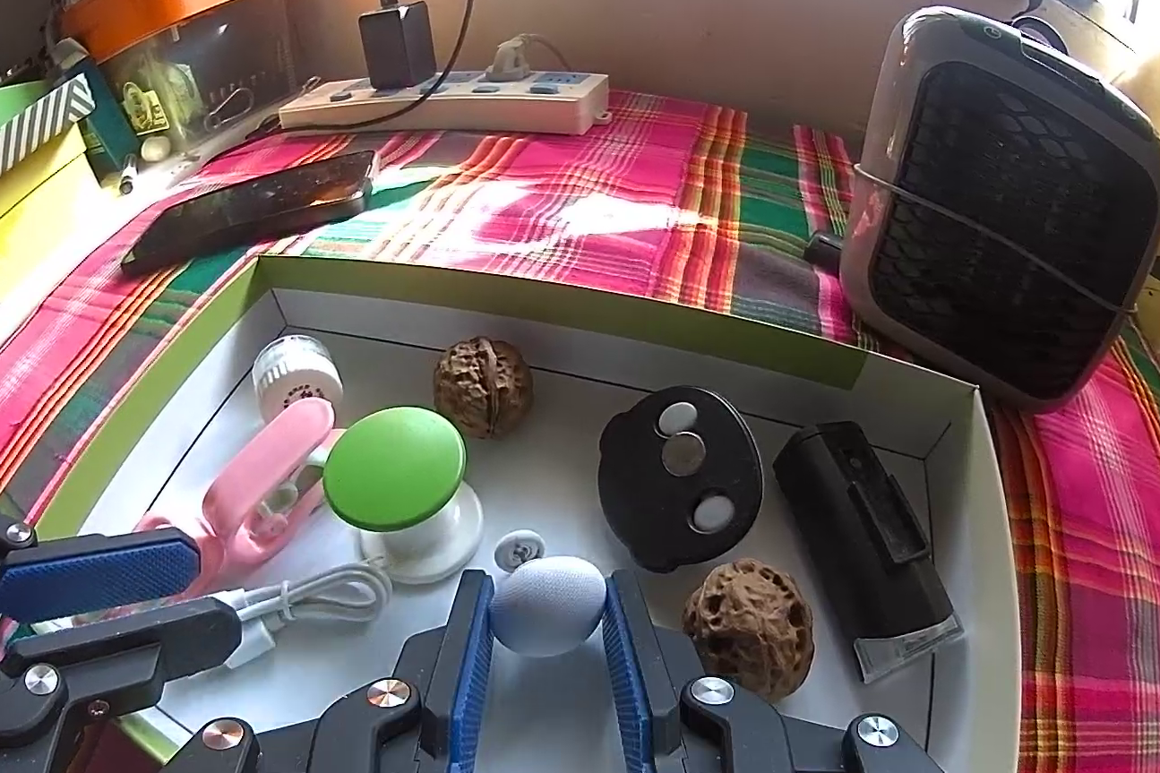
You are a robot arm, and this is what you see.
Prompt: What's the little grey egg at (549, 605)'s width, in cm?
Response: 2.3cm

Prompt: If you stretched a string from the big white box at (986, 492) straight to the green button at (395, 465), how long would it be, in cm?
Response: 14.4cm

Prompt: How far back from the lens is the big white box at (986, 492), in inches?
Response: 4.1in

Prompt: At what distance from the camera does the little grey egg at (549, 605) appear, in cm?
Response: 10.7cm

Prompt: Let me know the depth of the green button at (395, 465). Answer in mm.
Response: 118mm

